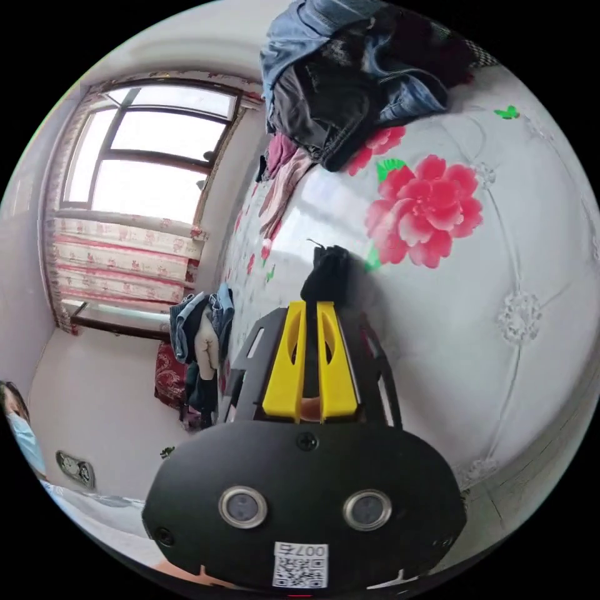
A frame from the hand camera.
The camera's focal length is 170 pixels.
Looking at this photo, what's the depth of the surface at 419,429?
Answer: 10.2 cm
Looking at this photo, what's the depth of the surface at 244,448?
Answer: 4.2 cm
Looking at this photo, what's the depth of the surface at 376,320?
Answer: 16.3 cm
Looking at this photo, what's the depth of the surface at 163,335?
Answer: 148.5 cm
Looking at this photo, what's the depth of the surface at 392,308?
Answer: 14.9 cm
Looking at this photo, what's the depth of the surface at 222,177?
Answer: 125.8 cm
